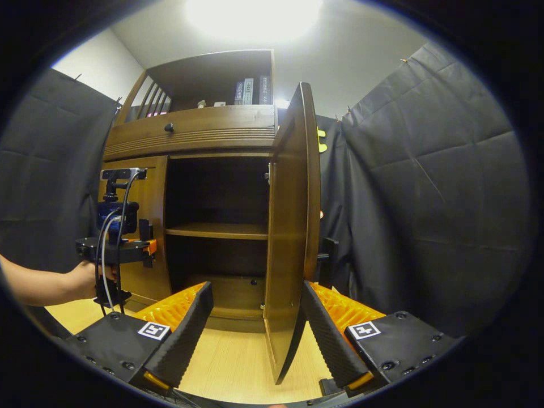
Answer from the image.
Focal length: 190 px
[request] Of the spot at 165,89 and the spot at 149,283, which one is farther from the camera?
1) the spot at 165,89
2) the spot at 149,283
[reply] 1) the spot at 165,89
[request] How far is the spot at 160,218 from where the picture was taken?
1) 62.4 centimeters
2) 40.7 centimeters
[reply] 2) 40.7 centimeters
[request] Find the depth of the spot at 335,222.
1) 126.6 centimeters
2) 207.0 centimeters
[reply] 1) 126.6 centimeters
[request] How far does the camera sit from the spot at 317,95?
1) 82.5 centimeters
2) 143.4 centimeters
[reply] 2) 143.4 centimeters
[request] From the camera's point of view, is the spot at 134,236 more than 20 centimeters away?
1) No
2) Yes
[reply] 2) Yes
